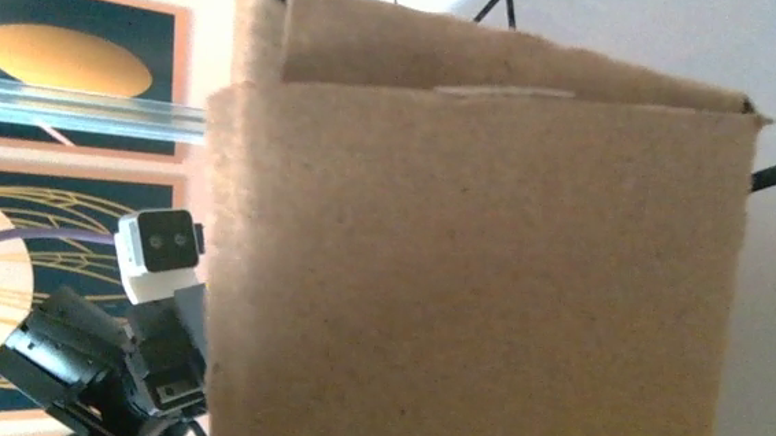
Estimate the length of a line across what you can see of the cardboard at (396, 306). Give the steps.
Real size ≈ 5.7 cm
Edge pixels: (210, 278), (721, 355)
Size in the image = sqrt((721 - 210)^2 + (355 - 278)^2) = 517 px
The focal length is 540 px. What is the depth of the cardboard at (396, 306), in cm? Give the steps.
Depth = focal length * real size / size in the image = 540 * 5.7 / 517 = 6.0 cm
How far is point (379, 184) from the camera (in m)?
0.053
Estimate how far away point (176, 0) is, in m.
0.548
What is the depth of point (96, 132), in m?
0.752
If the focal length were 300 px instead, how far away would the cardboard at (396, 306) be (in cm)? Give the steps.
Depth = focal length * real size / size in the image = 300 * 5.7 / 517 = 3.3 cm
